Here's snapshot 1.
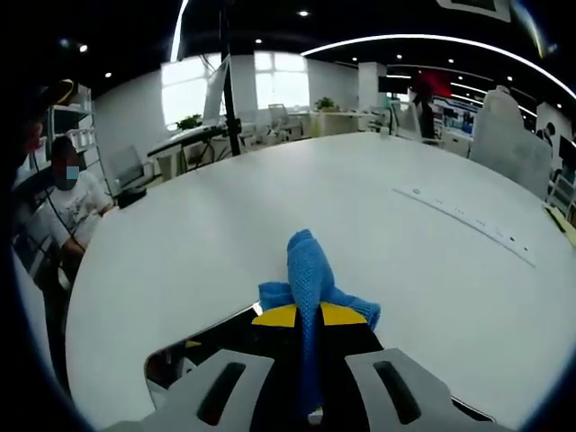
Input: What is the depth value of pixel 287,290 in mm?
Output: 131
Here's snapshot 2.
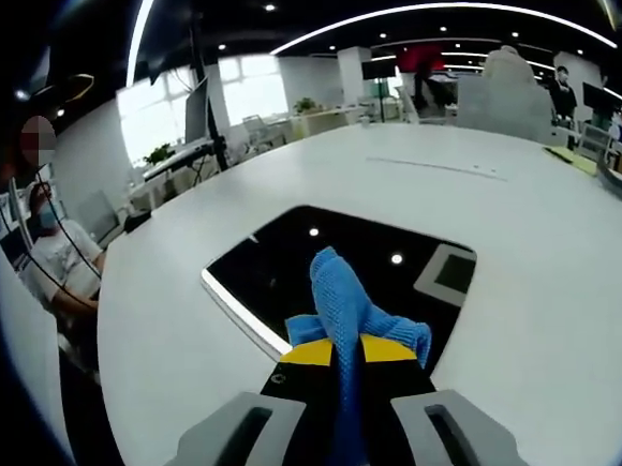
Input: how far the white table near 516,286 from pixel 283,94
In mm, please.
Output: 6037
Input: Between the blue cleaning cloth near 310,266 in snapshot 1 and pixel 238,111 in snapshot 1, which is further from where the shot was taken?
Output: pixel 238,111 in snapshot 1
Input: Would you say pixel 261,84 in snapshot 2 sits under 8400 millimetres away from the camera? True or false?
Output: true
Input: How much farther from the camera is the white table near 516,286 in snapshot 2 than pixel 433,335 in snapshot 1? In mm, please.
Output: 21
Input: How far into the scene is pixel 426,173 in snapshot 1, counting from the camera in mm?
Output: 360
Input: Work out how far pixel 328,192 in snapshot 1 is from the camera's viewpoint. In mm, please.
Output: 292
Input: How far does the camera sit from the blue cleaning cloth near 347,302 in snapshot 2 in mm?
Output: 116
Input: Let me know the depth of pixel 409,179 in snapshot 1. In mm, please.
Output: 327
